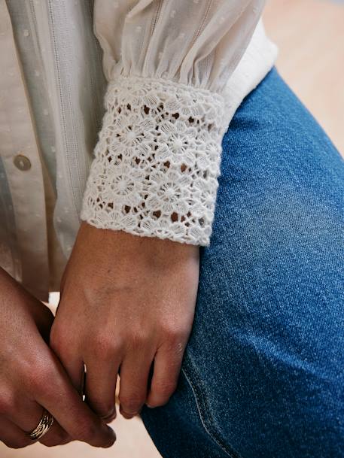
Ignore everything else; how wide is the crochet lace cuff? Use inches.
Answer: 3.6
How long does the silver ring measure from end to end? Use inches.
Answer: 0.8
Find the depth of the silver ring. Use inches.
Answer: 20.6
